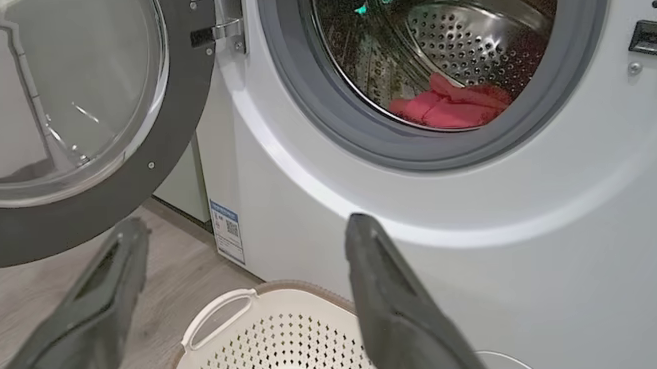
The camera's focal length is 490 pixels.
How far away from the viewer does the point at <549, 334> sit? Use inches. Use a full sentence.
The distance between the lens and the point at <549, 334> is 20.4 in.

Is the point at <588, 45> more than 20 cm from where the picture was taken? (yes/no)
yes

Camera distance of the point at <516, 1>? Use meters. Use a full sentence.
The z-distance from the camera to the point at <516, 1> is 0.697 m.

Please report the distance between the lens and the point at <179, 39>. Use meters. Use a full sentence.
Seen from the camera, the point at <179, 39> lies at a depth of 0.510 m.

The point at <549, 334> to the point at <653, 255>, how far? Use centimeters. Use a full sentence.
The segment joining the point at <549, 334> and the point at <653, 255> has a length of 13.8 cm.

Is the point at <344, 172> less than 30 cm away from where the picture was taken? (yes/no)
no

